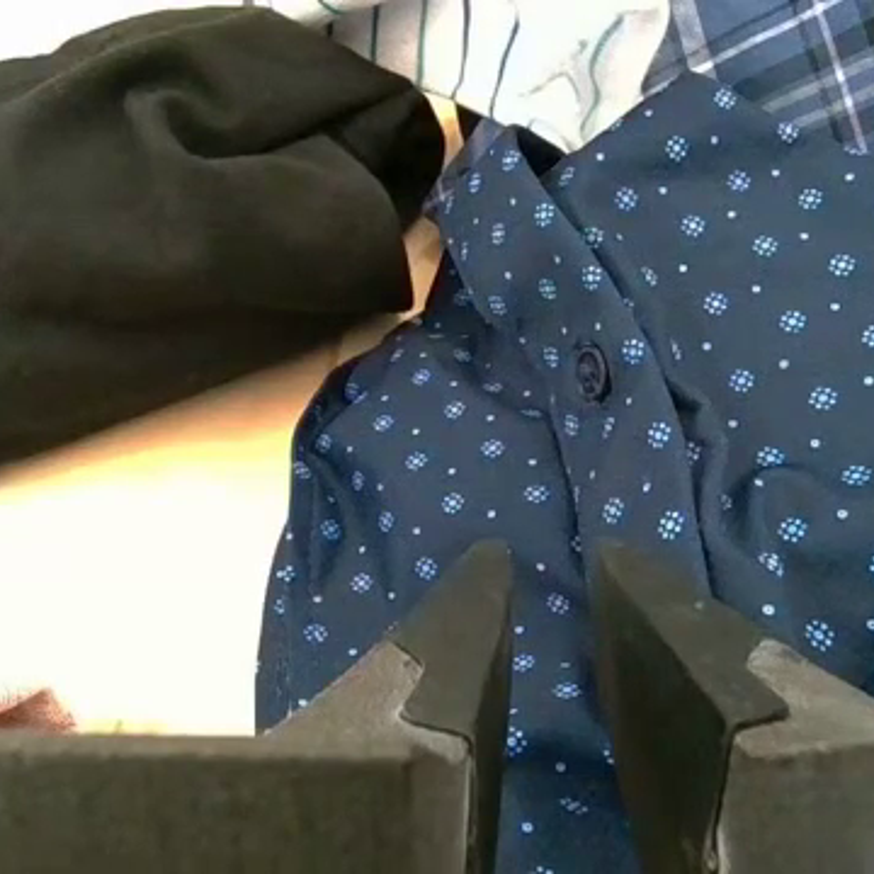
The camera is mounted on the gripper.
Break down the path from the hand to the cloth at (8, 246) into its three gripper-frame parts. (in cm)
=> 12.0 cm left, then 3.3 cm up, then 9.5 cm forward.
